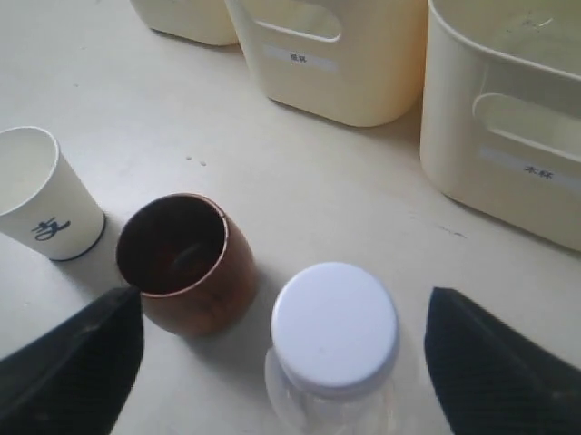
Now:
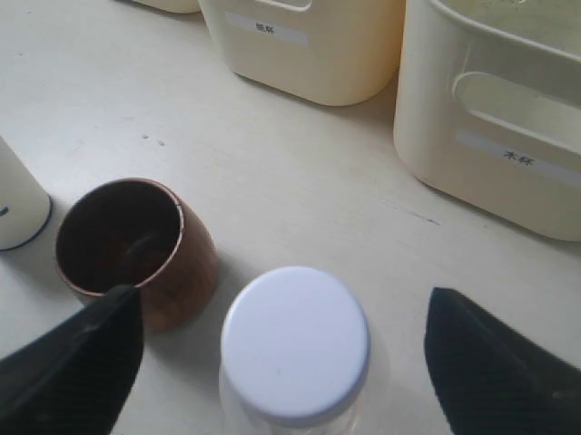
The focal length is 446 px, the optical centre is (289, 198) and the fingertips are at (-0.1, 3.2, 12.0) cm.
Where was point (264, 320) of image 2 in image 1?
[309, 306]
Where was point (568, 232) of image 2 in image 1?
out of view
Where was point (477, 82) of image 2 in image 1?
[498, 104]
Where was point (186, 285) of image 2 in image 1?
[230, 289]
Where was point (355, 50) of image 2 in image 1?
[381, 75]
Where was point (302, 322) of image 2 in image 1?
[341, 308]
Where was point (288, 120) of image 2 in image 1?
[319, 141]
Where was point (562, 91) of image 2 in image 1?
[575, 110]
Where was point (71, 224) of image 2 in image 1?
[130, 233]
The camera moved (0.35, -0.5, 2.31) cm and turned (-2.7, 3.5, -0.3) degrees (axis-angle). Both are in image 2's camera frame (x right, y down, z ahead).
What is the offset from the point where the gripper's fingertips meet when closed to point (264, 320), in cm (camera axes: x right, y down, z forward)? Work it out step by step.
In image 1: (309, 306)
Lens distortion: small
With the camera's turn undone = (309, 306) rotated by (2.7, -3.5, 0.3) degrees = (281, 284)
Disparity in y = 284 - 320 = -36 px
Pixels from centre = 284 - 198 = 86 px
Depth = (focal length * move down - pixels from centre * move ahead) / disparity = (446 * (-0.5) - 86 * 2.31) / (-36) = (-223 - 198.66) / (-36) = -421.66 / (-36) = 11.7 cm
Right of the camera = (x - centre x) * depth / focal length = (264 - 289) * 11.7 / 446 = -0.7 cm
Down from the camera = (y - centre y) * depth / focal length = (320 - 198) * 11.7 / 446 = 3.2 cm
From the fingertips = (right, down, depth) - fingertips = (-0.7, 3.2, 11.7) - (-0.1, 3.2, 12.0) = (-0.6, 0.0, -0.3) cm
Would the fingertips close on that exact spot? yes
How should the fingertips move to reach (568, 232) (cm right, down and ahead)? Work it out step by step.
In image 1: out of view, so can't triangulate
Depth ~ 27.3 cm
Right of the camera ~ 16.9 cm
Down from the camera ~ 2.0 cm
From the fingertips = (right, down, depth) - fingertips = (16.9, 2.0, 27.3) - (-0.1, 3.2, 12.0) = (17.0, -1.2, 15.3) cm
Would the fingertips close on that exact spot? no
